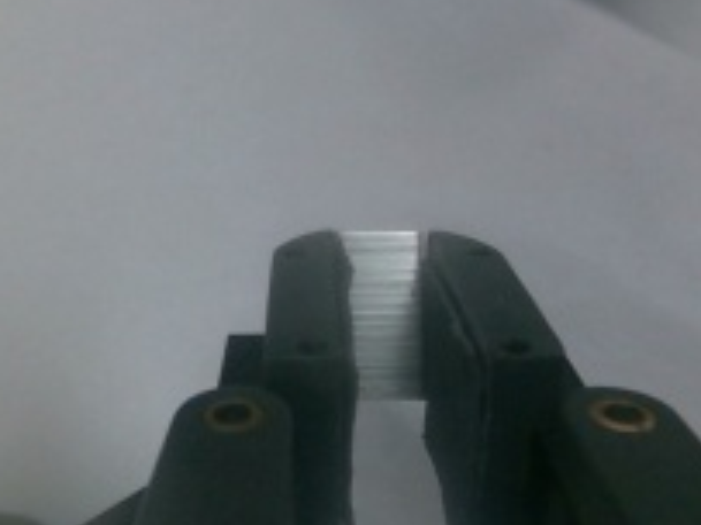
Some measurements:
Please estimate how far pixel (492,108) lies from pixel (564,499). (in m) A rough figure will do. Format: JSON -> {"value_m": 0.11}
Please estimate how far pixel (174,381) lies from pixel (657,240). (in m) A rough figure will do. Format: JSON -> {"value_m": 0.10}
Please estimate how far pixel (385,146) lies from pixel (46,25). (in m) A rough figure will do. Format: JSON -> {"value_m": 0.09}
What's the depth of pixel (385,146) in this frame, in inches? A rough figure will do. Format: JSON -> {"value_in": 6}
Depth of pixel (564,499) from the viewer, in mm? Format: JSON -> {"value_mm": 68}
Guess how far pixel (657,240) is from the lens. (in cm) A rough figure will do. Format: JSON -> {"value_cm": 15}
